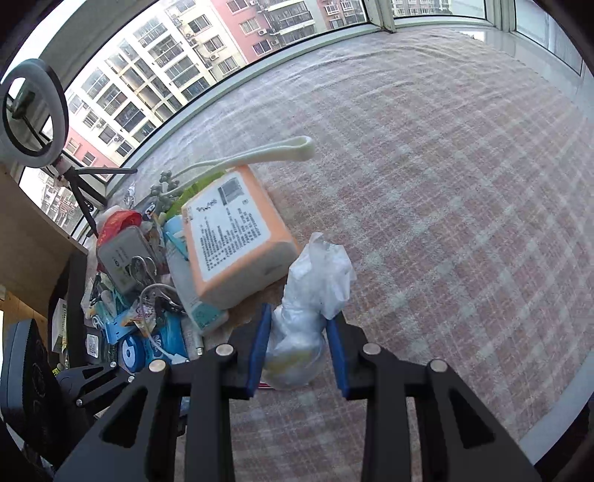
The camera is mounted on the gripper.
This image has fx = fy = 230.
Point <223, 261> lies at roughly 16 centimeters from the camera.
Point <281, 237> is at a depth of 15 centimeters.
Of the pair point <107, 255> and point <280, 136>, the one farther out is point <280, 136>.
